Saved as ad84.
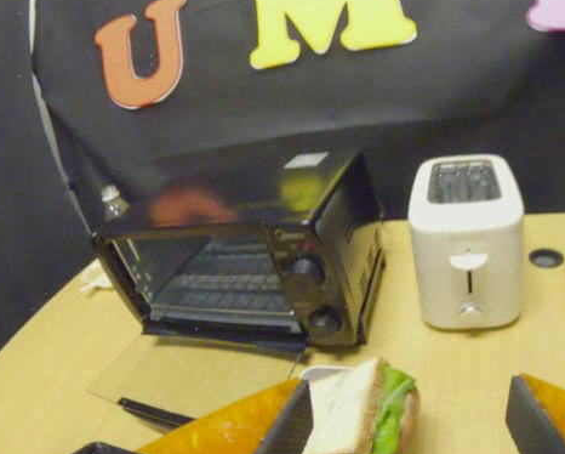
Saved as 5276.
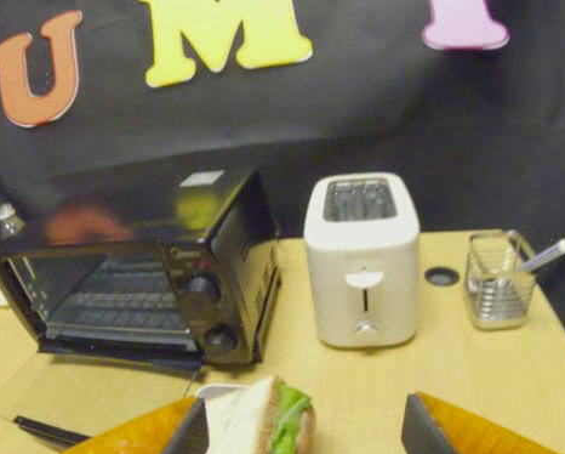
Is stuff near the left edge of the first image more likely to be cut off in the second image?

yes

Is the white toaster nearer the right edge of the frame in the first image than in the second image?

yes

